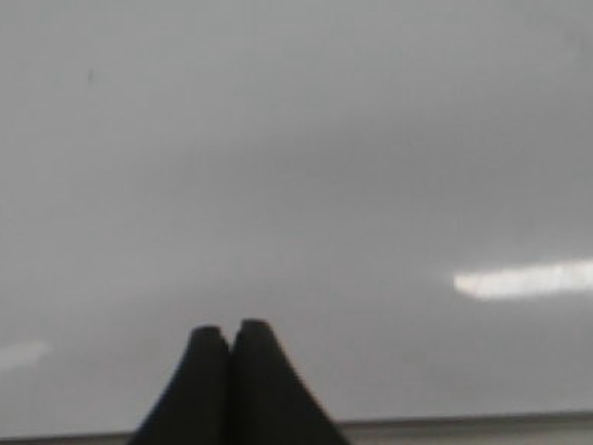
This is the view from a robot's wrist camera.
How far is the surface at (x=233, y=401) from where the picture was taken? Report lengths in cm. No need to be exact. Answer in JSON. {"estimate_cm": 9}
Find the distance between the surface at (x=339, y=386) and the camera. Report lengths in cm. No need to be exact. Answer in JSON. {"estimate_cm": 29}
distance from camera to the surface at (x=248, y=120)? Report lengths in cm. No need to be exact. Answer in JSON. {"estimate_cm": 28}
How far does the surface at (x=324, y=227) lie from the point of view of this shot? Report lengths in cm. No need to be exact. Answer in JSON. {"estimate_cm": 28}
